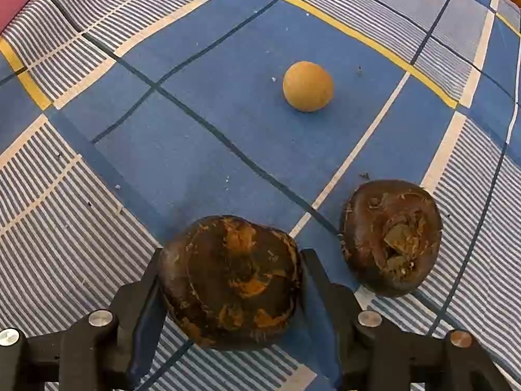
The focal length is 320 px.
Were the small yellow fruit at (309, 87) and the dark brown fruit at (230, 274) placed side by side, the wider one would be the dark brown fruit.
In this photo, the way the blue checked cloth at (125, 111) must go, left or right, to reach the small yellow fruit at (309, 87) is right.
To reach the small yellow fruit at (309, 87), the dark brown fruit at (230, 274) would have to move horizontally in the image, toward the right.
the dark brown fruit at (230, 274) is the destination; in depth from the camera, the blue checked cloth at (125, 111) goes closer
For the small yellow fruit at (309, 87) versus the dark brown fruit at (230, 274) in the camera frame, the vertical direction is up.
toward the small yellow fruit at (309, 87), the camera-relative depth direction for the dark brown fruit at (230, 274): farther
